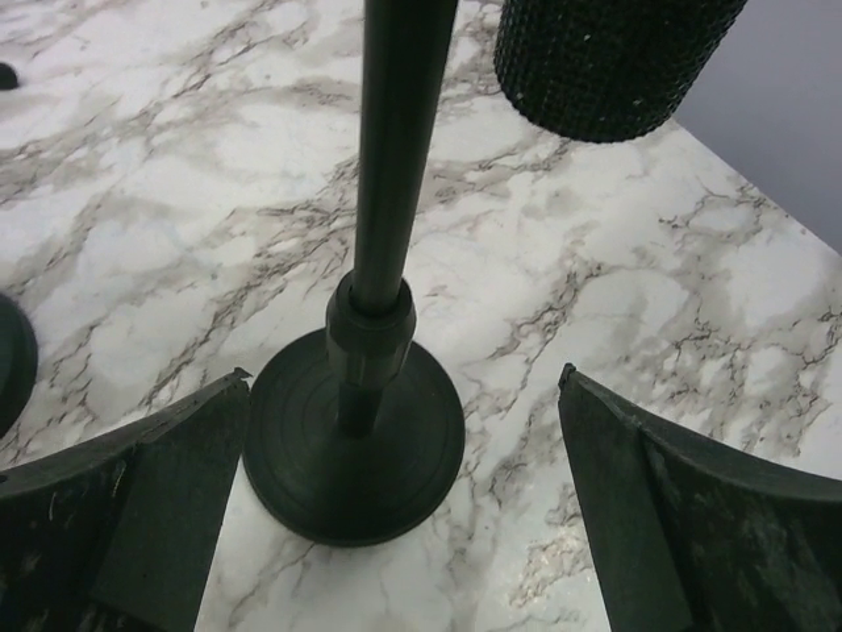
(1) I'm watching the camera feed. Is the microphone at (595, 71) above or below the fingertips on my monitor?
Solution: above
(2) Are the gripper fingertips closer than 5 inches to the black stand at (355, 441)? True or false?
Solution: true
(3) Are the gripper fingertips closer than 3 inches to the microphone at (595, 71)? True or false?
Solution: false
